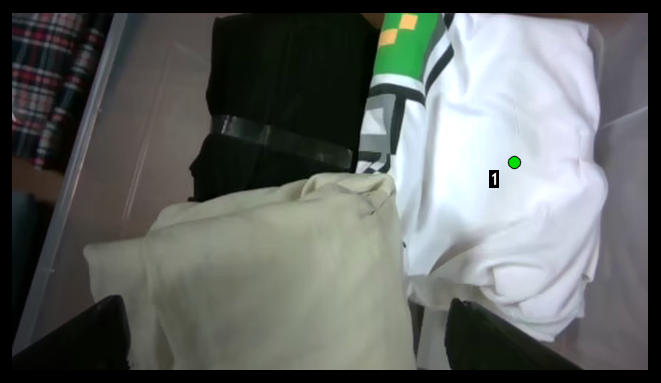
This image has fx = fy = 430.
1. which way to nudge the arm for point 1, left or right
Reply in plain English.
The side of the gripper that point 1 is on is the right.
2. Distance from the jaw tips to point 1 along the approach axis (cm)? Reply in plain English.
The forward offset of point 1 from the gripper's fingertips along the tool axis is 13.8 cm.
